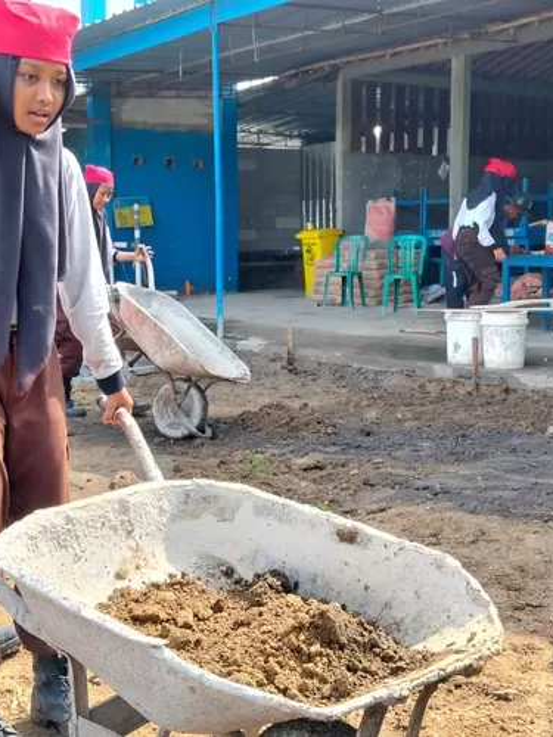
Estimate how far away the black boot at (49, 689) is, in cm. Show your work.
Edges: (54, 653), (50, 729)
Physical size ≈ 20.9 cm
Size in the image = √((54 − 50)² + (729 − 653)²) = 76 px
Focal length ≈ 1030 px
Distance = focal length × physical size / size in the image = 1030 × 20.9 / 76 = 283.2 cm
